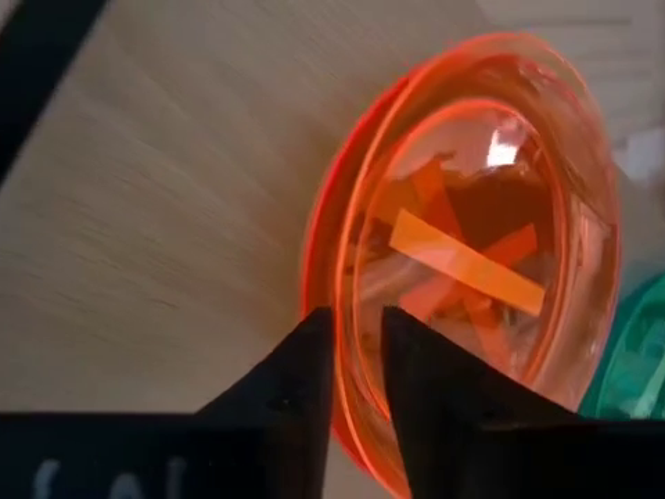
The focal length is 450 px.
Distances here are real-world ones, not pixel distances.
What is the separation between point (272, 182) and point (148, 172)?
35 millimetres

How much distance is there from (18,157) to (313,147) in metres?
0.077

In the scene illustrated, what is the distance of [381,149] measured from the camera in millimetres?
140

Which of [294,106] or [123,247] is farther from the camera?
[294,106]

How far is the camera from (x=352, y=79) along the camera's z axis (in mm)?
145

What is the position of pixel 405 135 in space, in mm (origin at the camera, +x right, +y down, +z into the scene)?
(23, -37, 145)

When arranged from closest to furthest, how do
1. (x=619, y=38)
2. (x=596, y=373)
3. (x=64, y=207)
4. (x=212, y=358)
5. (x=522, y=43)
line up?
(x=64, y=207) → (x=212, y=358) → (x=522, y=43) → (x=596, y=373) → (x=619, y=38)

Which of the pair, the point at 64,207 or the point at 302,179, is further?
the point at 302,179

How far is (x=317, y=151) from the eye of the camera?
5.52 inches

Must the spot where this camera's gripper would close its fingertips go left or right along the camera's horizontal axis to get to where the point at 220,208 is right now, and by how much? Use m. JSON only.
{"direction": "left", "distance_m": 0.039}

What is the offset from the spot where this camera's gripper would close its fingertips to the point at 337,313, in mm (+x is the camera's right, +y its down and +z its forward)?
(-6, -1, 25)

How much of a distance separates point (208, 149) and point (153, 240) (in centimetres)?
2.9

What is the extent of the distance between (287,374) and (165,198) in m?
0.069

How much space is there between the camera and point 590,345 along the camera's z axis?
0.646 ft

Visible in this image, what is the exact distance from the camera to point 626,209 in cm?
22.7

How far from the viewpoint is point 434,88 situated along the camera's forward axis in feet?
0.481

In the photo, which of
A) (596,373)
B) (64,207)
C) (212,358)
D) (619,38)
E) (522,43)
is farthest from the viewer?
(619,38)

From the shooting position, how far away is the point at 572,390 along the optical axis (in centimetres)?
19.2

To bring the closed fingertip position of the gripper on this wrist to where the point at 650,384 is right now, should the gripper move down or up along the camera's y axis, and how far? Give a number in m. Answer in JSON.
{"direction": "down", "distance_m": 0.056}

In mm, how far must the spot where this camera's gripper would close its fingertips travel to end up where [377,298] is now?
38

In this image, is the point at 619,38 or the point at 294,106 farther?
the point at 619,38

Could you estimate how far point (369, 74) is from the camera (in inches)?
5.81

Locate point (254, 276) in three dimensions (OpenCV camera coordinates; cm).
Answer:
(-2.3, 0.8, 13.2)

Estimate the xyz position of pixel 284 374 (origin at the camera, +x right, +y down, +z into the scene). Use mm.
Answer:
(-8, 20, 70)

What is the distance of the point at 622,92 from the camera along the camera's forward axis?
475 mm

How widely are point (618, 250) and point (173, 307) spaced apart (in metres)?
0.186
